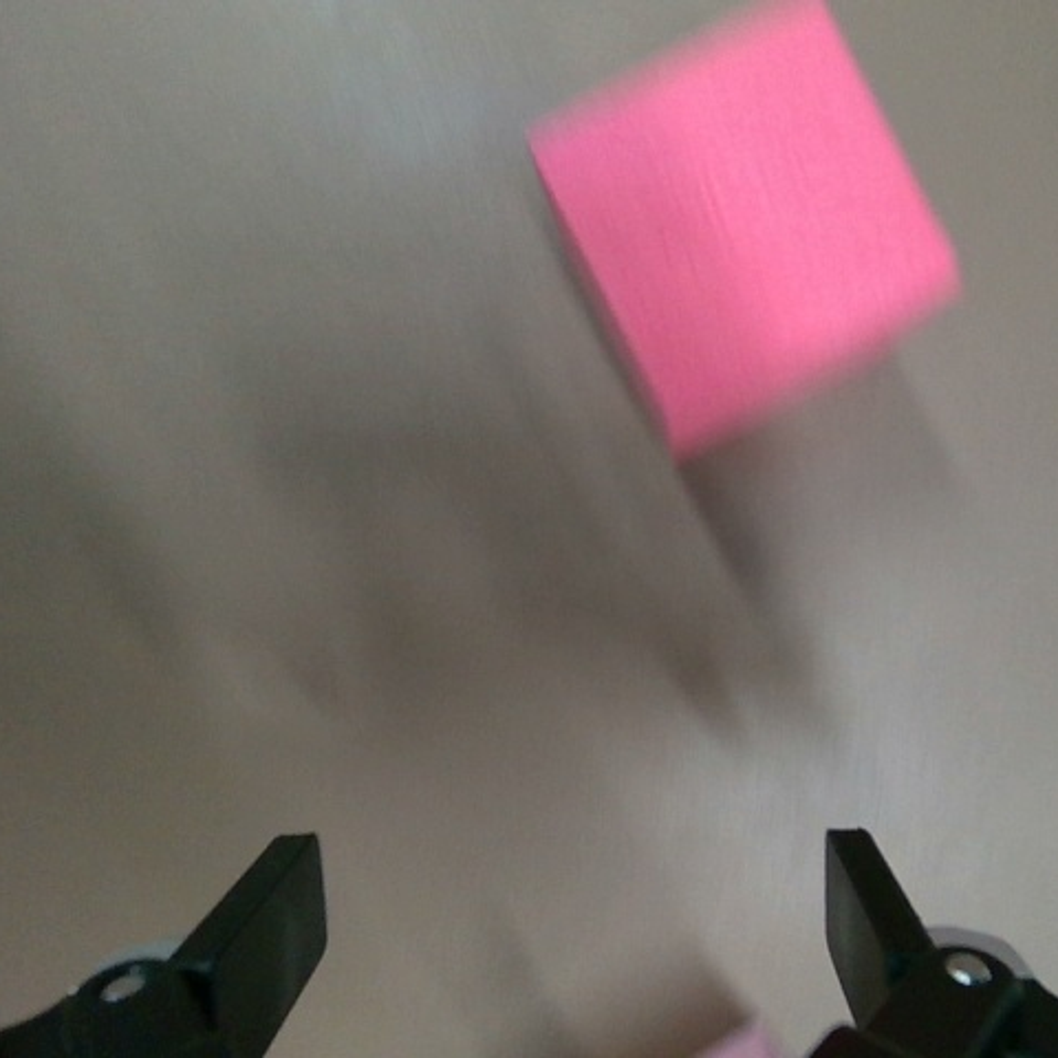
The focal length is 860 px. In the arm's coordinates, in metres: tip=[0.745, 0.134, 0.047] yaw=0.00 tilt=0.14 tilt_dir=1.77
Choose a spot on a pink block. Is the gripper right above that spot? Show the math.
Pink block: pixel (757, 236)
Where the gripper would land: (593, 776)
Gap right in the picture ≈ 0.035 m
Gap up in the picture ≈ 0.113 m
Picture right, in the arm's axes = (cos(yaw), sin(yaw)) = (cos(0.00), sin(0.00)) = (1.000, 0.000)
Picture up, in the arm's axes = (-sin(yaw), cos(yaw)) = (0.000, 1.000)
Move = gap right * picture right + gap up * picture up = 0.035 * (1.000, 0.000) + 0.113 * (0.000, 1.000) = (0.035, 0.113) m
Target = tip + move = (0.745, 0.134) + (0.035, 0.113) = (0.780, 0.247) m
Length of the move = sqrt(0.035^2 + 0.113^2) = 0.118 m
Lined up (within 0.02 m)? 0.118 >= 0.02, so no
